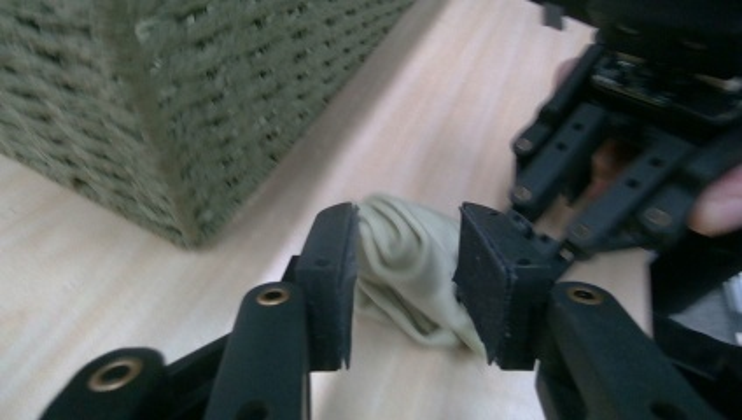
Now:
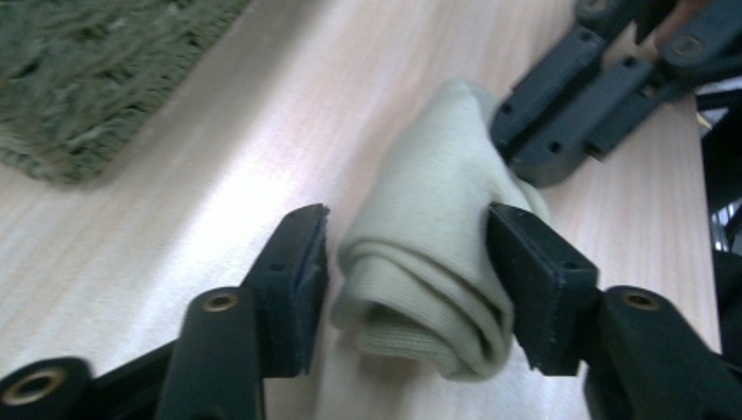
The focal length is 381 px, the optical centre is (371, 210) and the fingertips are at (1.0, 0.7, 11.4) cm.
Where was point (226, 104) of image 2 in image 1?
[290, 199]
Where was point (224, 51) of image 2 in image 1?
[290, 161]
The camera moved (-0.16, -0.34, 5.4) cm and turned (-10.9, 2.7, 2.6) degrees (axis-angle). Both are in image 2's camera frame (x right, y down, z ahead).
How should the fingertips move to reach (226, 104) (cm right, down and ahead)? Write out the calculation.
In image 1: (290, 199)
Lens distortion: small
Corrected for the turn = (290, 199) rotated by (10.9, -2.7, -2.6) degrees = (267, 129)
Shift in x = 267 − 226 = 41 px
Pixels from centre = 267 − 371 = -104 px
Depth = (focal length × move right − pixels from centre × move ahead) / shift = (381 × (-0.16) − (-104) × 5.4) / 41 = (-60.96 − (-561.6)) / 41 = 500.64 / 41 = 12.2 cm
Right of the camera = (x − centre x) × depth / focal length = (226 − 371) × 12.2 / 381 = -4.6 cm
Down from the camera = (y − centre y) × depth / focal length = (104 − 210) × 12.2 / 381 = -3.4 cm
Offset = (right, down, depth) − fingertips = (-4.6, -3.4, 12.2) − (1.0, 0.7, 11.4) = (-5.6, -4.1, 0.8) cm
Between the fingers? no
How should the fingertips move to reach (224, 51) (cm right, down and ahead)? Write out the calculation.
In image 1: (290, 161)
Lens distortion: small
Corrected for the turn = (290, 161) rotated by (10.9, -2.7, -2.6) degrees = (263, 88)
Shift in x = 263 − 224 = 39 px
Pixels from centre = 263 − 371 = -108 px
Depth = (focal length × move right − pixels from centre × move ahead) / shift = (381 × (-0.16) − (-108) × 5.4) / 39 = (-60.96 − (-583.2)) / 39 = 522.24 / 39 = 13.4 cm
Right of the camera = (x − centre x) × depth / focal length = (224 − 371) × 13.4 / 381 = -5.2 cm
Down from the camera = (y − centre y) × depth / focal length = (51 − 210) × 13.4 / 381 = -5.6 cm
Offset = (right, down, depth) − fingertips = (-5.2, -5.6, 13.4) − (1.0, 0.7, 11.4) = (-6.2, -6.3, 2.0) cm
Between the fingers? no
